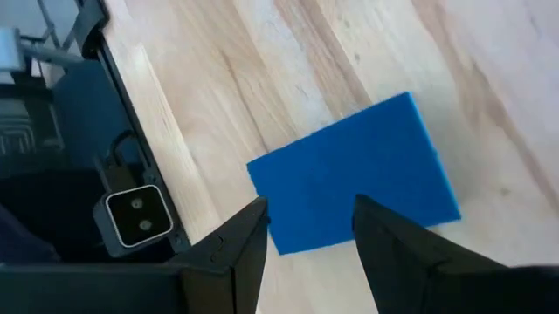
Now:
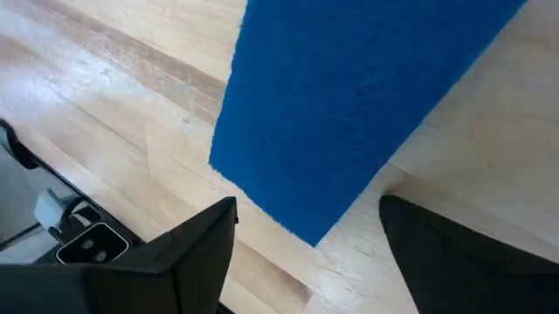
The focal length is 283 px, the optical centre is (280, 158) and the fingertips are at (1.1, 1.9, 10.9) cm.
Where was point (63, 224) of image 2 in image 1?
[111, 158]
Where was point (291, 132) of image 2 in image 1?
out of view
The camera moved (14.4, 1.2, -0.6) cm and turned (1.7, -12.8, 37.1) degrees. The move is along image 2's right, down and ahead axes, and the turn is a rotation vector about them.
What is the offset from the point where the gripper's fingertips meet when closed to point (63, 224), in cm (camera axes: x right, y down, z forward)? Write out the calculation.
Match in image 1: (111, 158)
Lens distortion: small
Without the rotation = (111, 158) rotated by (-1.7, 12.8, -37.1) degrees = (216, 240)
Parallax in x = 216 − 63 = 153 px
Pixels from centre = 216 − 280 = -64 px
Depth = (focal length × move right − pixels from centre × move ahead) / parallax = (283 × 14.4 − (-64) × (-0.6)) / 153 = (4075.2 − 38.4) / 153 = 4036.8 / 153 = 26.4 cm
Right of the camera ≈ -20.6 cm
Down from the camera ≈ 6.3 cm
Offset = (right, down, depth) − fingertips = (-20.6, 6.3, 26.4) − (1.1, 1.9, 10.9) = (-21.7, 4.4, 15.5) cm
Between the fingers? no
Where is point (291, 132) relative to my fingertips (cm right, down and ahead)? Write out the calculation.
Match in image 1: out of view, so can't triangulate
Estimated depth ≈ 10.4 cm
Right of the camera = (x − centre x) × depth / focal length = (291 − 280) × 10.4 / 283 = 0.4 cm
Down from the camera = (y − centre y) × depth / focal length = (132 − 158) × 10.4 / 283 = -1.0 cm
Offset = (right, down, depth) − fingertips = (0.4, -1.0, 10.4) − (1.1, 1.9, 10.9) = (-0.7, -2.9, -0.5) cm
Between the fingers? no
